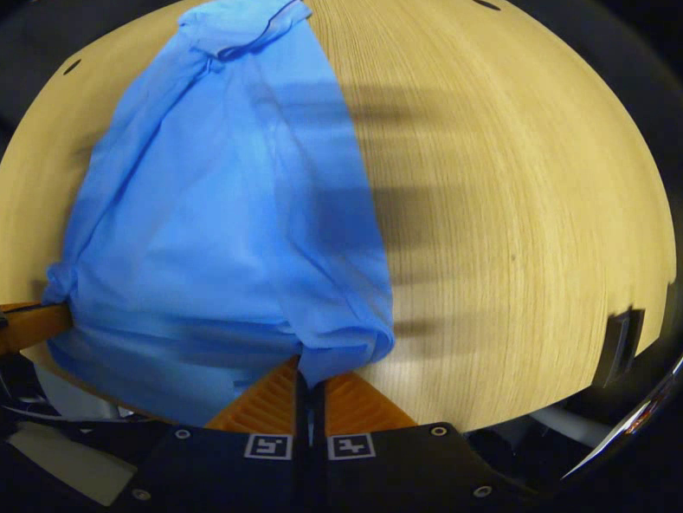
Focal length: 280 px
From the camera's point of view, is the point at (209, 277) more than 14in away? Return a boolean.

false

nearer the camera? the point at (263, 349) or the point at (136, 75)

Pretty sure it's the point at (263, 349).

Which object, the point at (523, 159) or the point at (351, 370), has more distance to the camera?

The point at (523, 159) is the more distant one.

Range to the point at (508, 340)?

5.8in, roughly.

